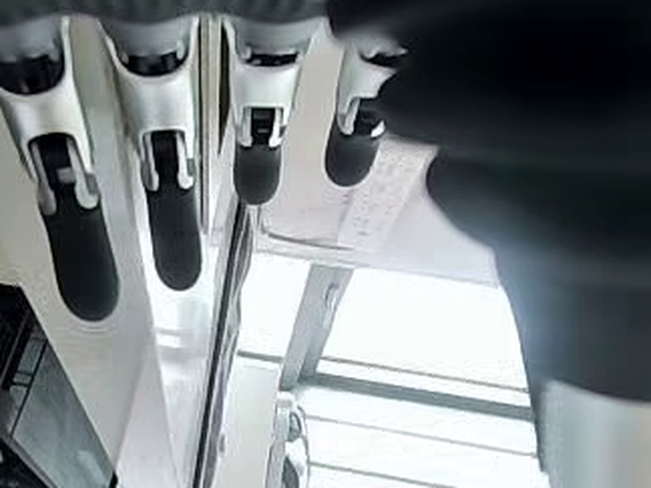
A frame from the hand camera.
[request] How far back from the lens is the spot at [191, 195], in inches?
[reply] 6.7 inches.
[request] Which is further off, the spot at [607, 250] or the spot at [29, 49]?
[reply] The spot at [29, 49].
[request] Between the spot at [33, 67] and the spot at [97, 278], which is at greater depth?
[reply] The spot at [97, 278].
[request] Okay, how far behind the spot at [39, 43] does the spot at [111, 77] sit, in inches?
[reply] 1.2 inches.
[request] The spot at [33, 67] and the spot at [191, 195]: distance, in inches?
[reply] 2.5 inches.
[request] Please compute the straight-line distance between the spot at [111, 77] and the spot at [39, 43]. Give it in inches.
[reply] 1.2 inches.
